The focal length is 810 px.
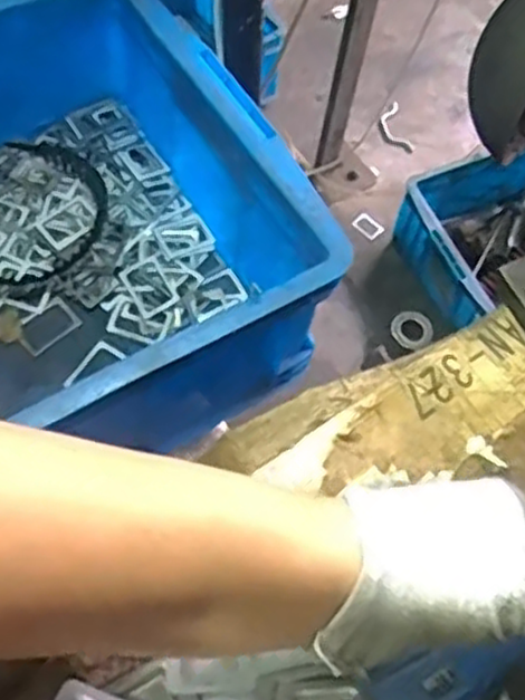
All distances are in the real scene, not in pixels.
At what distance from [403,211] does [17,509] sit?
45.64 inches

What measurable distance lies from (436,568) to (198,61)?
18.26 inches

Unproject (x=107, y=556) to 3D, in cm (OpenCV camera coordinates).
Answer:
(-4.9, 6.5, 26.8)

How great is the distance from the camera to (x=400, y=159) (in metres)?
1.51

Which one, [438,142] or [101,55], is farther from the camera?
[438,142]

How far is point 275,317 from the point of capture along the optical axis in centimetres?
53.2

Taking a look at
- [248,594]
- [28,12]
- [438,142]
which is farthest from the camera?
[438,142]

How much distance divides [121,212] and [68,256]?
0.204ft

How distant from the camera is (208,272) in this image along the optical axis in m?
0.71

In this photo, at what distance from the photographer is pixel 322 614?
268mm

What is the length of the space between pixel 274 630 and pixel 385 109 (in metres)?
1.42

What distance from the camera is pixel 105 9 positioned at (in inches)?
26.03

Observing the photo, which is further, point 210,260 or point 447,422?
point 210,260

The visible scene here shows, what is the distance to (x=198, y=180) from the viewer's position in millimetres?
715

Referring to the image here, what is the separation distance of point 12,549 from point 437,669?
0.490 feet

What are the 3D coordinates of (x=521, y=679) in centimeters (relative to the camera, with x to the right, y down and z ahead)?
(9.2, 11.6, 29.8)

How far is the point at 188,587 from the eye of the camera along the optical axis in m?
0.27

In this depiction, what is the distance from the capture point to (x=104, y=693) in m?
0.33

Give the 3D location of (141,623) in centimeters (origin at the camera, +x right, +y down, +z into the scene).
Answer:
(-3.9, 8.8, 27.4)

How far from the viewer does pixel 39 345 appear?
673mm

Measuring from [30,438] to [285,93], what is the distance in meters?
1.35

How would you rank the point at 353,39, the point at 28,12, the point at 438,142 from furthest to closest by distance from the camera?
the point at 438,142
the point at 353,39
the point at 28,12

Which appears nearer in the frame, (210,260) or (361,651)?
(361,651)
